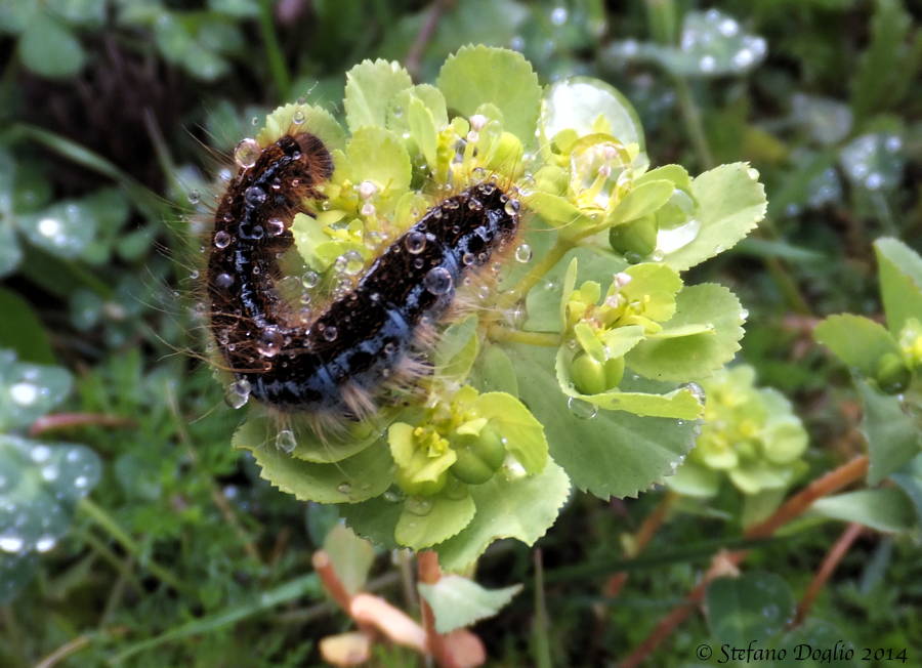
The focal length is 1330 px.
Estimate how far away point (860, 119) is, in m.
0.12
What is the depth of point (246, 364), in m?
0.07
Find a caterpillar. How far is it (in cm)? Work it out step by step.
Pixel: (354, 316)
Edges: (210, 322), (514, 236)
Span in pixels = √((514 - 210)² + (322 - 236)²) = 316 px
True span ≈ 1.7 cm
Depth = focal length × true span / span in pixels = 1330 × 1.7 / 316 = 7.2 cm
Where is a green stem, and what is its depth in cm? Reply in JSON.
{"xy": [128, 543], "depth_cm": 9.3}
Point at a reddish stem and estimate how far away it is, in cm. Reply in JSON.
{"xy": [77, 421], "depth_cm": 10.0}
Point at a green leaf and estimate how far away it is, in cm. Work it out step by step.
Pixel: (600, 435)
Edges: (508, 351), (668, 474)
Span in pixels = √((668 - 508)² + (474 - 351)²) = 202 px
True span ≈ 1.1 cm
Depth = focal length × true span / span in pixels = 1330 × 1.1 / 202 = 7.2 cm
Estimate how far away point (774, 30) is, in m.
0.13
